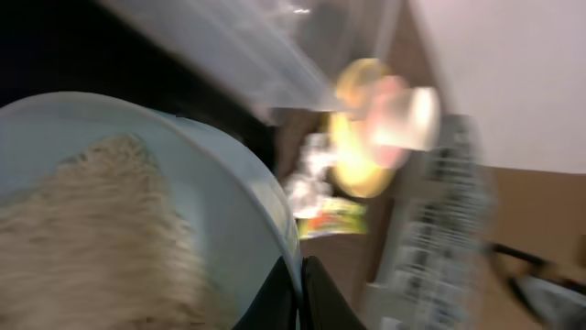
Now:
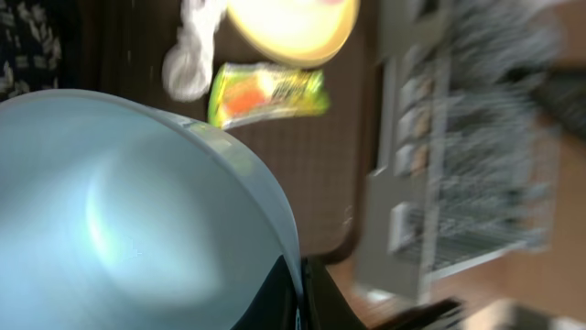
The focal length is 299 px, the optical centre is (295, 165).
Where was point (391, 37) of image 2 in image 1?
[402, 183]
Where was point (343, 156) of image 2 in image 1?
[352, 266]
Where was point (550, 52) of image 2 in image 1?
[479, 205]
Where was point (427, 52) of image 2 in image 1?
[428, 206]
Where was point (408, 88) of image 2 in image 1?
[411, 225]
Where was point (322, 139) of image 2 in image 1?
[344, 251]
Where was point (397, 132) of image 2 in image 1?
[396, 257]
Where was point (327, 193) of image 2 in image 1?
hidden
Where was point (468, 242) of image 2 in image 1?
out of view
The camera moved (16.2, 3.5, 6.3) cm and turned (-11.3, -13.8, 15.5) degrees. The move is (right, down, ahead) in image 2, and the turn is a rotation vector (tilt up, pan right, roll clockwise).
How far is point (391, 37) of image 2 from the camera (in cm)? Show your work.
In image 1: (402, 183)
Lens distortion: small
Corrected for the turn = (402, 183) rotated by (11.3, 13.8, -15.5) degrees = (488, 78)
Parallax in x = 488 − 391 = 97 px
Pixels from centre = 488 − 295 = 193 px
Depth = (focal length × move right − pixels from centre × move ahead) / parallax = (299 × 16.2 − 193 × 6.3) / 97 = (4843.8 − 1215.9) / 97 = 3627.9 / 97 = 37.4 cm
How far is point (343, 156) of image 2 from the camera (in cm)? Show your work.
In image 1: (352, 266)
Lens distortion: small
Corrected for the turn = (352, 266) rotated by (11.3, 13.8, -15.5) degrees = (446, 181)
Parallax in x = 446 − 343 = 103 px
Pixels from centre = 446 − 295 = 151 px
Depth = (focal length × move right − pixels from centre × move ahead) / parallax = (299 × 16.2 − 151 × 6.3) / 103 = (4843.8 − 951.3) / 103 = 3892.5 / 103 = 37.8 cm
